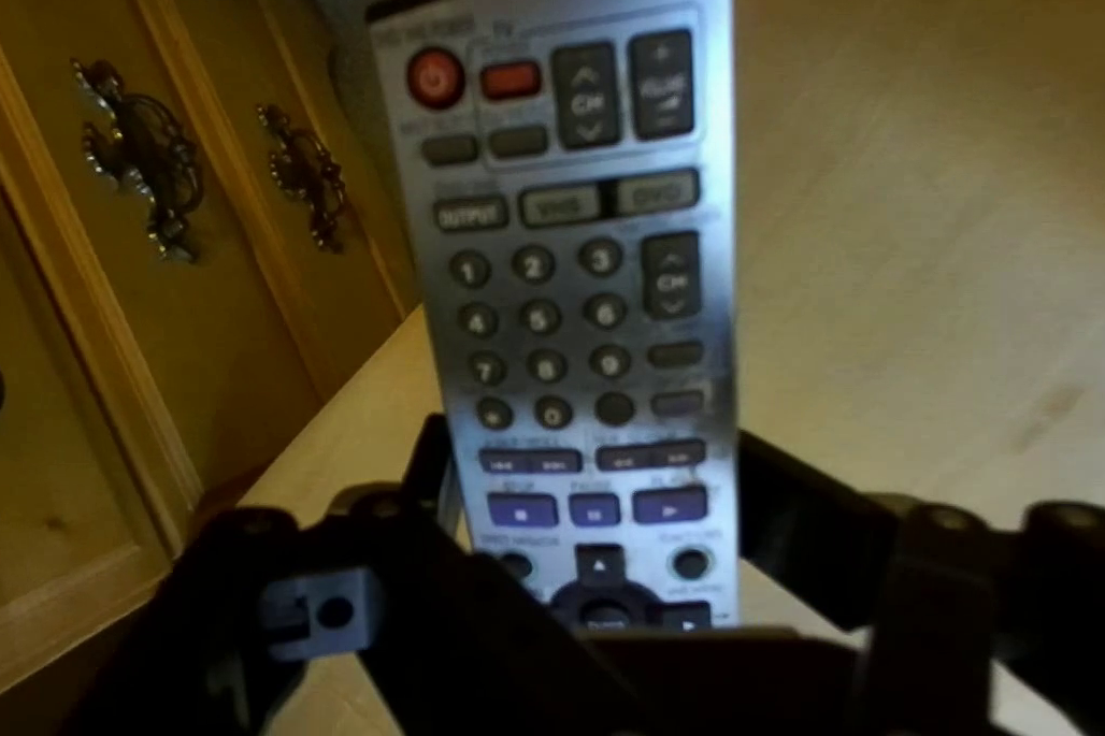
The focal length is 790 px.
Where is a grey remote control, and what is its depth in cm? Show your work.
Pixel: (569, 316)
Edges: (424, 299), (734, 294)
Size in pixels = √((734 − 424)² + (299 − 294)²) = 310 px
True size ≈ 5.1 cm
Depth = focal length × true size / size in pixels = 790 × 5.1 / 310 = 13.0 cm
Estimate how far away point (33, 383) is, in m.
0.290
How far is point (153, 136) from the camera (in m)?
0.407
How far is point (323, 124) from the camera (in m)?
0.586
